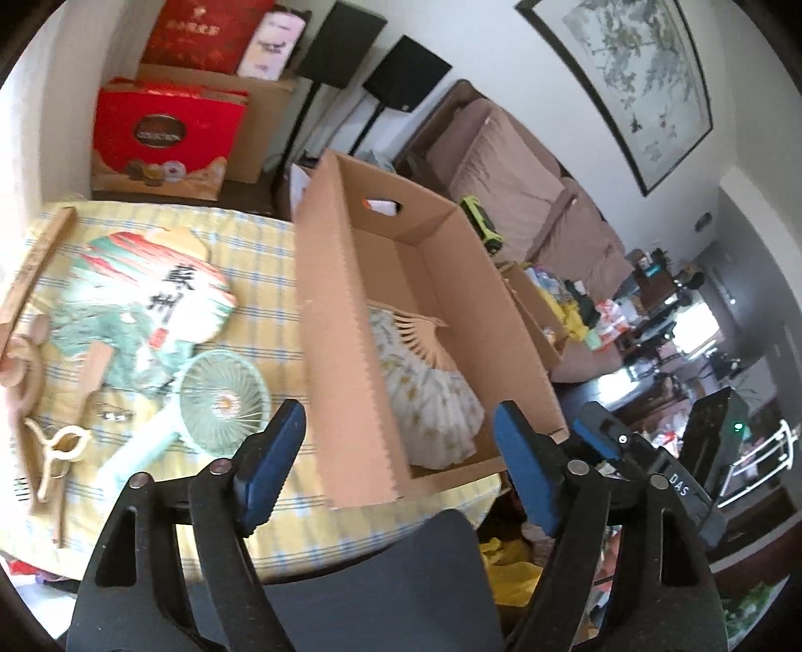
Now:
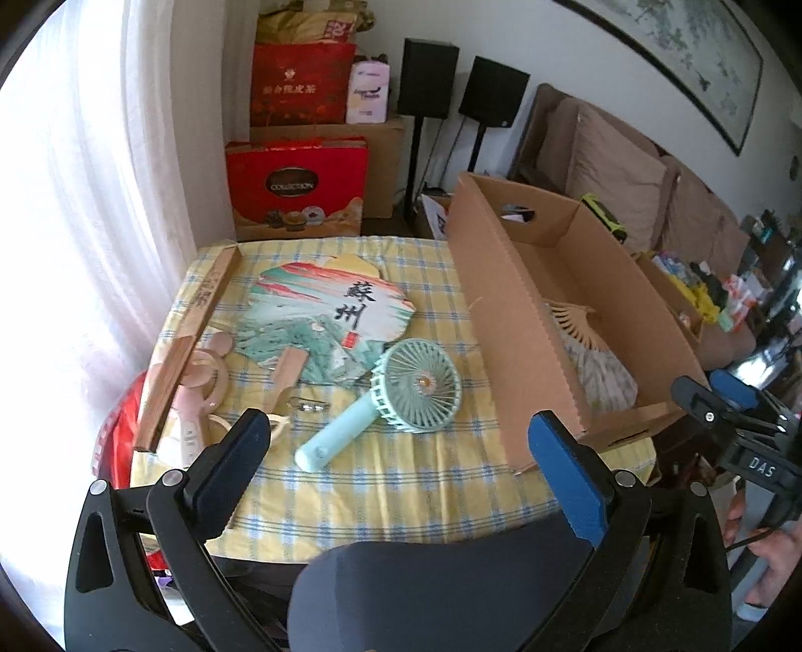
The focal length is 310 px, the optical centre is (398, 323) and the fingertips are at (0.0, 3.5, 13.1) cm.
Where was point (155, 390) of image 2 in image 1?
out of view
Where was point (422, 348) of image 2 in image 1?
[224, 361]
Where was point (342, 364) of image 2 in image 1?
[146, 368]
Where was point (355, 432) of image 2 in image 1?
[154, 452]
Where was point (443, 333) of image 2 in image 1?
[263, 336]
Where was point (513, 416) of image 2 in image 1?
[329, 442]
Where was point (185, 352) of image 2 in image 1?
[1, 344]
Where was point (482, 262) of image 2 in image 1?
[321, 255]
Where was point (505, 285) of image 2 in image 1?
[335, 288]
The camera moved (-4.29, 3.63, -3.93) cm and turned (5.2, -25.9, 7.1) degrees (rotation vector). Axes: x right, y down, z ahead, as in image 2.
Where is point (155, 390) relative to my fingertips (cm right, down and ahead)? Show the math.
Same point in image 1: out of view, so can't triangulate
Depth ≈ 19.8 cm
Right of the camera ≈ -20.6 cm
Down from the camera ≈ 5.7 cm
From the fingertips = (right, down, depth) − fingertips = (-20.6, 5.7, 19.8) − (0.0, 3.5, 13.1) = (-20.6, 2.2, 6.7) cm
Is that point where the fingertips would close? no
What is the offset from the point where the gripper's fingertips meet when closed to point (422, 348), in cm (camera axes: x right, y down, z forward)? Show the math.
Same point in image 1: (224, 361)
Lens distortion: too large to triangulate
Depth ≈ 27.6 cm
Right of the camera = (x − centre x) × depth / focal length = (422 − 398) × 27.6 / 310 = 2.1 cm
Down from the camera = (y − centre y) × depth / focal length = (348 − 323) × 27.6 / 310 = 2.2 cm
From the fingertips = (right, down, depth) − fingertips = (2.1, 2.2, 27.6) − (0.0, 3.5, 13.1) = (2.1, -1.3, 14.5) cm
Is that point where the fingertips would close? no
